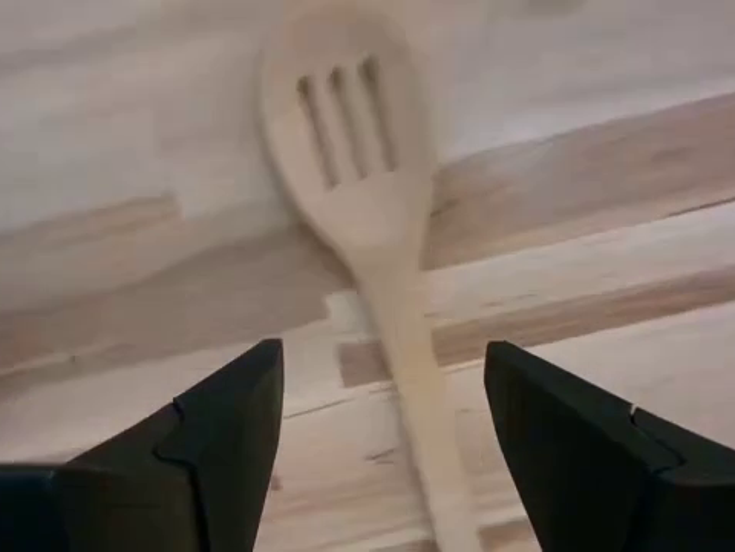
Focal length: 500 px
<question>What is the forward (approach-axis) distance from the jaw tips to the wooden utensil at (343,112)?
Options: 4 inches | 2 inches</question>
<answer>4 inches</answer>
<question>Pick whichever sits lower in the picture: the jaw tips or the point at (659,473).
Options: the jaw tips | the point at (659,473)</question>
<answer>the point at (659,473)</answer>
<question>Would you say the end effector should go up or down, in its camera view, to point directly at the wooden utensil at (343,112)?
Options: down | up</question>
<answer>up</answer>
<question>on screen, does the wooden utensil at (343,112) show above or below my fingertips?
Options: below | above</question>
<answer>above</answer>
